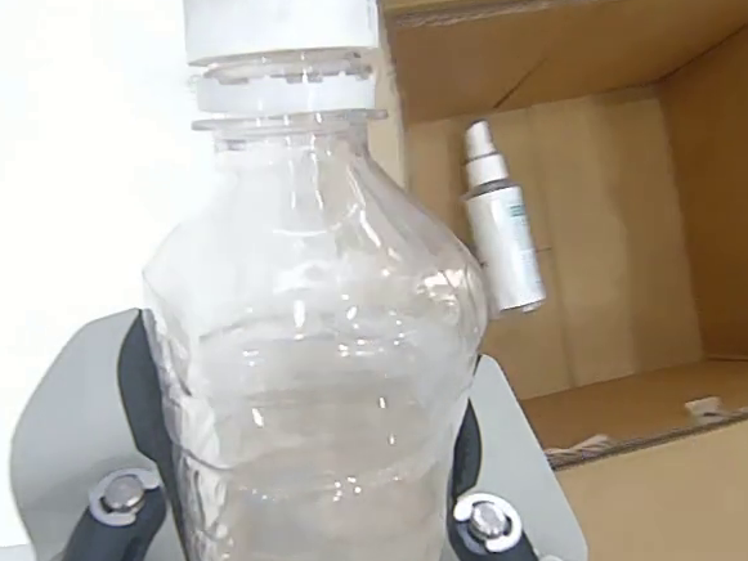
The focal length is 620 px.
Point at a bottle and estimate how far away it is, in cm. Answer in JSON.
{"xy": [314, 312], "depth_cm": 9.2}
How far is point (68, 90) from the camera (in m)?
0.419
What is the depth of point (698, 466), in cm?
30.9
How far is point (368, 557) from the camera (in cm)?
10.9
